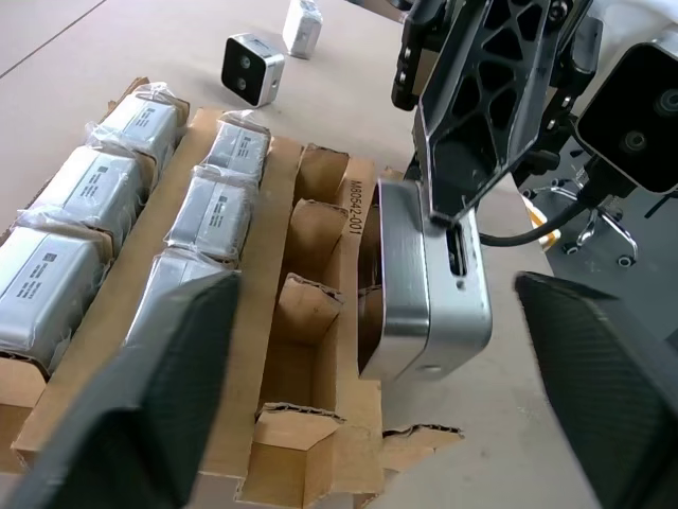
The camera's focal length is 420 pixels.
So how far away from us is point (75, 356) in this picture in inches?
5 in
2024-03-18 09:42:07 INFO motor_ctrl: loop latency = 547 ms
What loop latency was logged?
The logged loop latency was 547 ms.
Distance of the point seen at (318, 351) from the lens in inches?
7 in
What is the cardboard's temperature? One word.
Unknown
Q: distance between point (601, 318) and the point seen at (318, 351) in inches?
5 in
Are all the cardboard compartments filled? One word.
No
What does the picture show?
A robotic gripper holds a silver metal device above a cardboard insert with compartments, some holding plastic-wrapped silver devices, on a light table.
